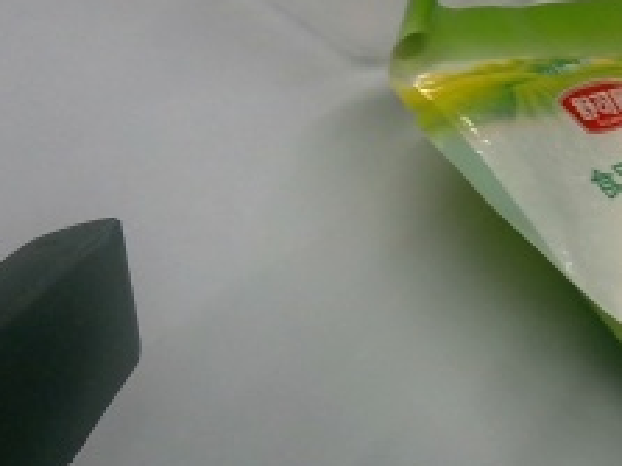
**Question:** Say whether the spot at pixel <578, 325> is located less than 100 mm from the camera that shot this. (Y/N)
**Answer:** N

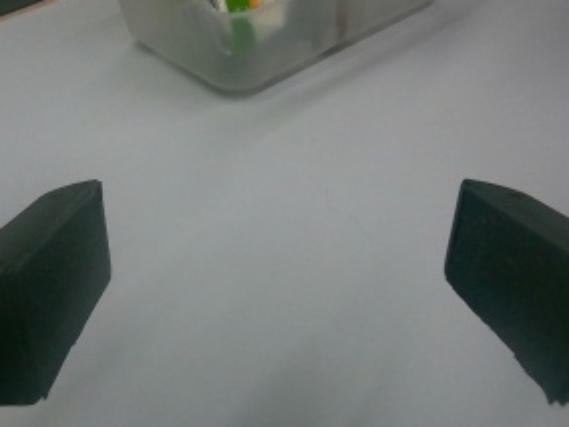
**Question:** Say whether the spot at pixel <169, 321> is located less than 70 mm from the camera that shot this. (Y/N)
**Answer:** N

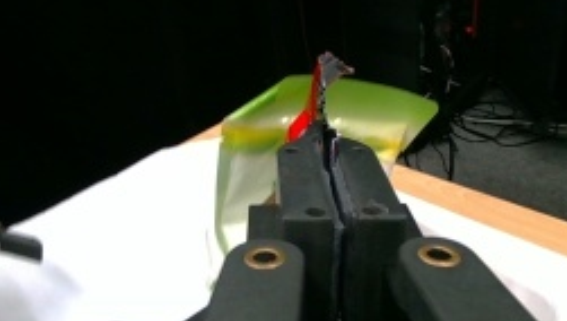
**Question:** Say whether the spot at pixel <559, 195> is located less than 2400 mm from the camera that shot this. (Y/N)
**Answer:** Y

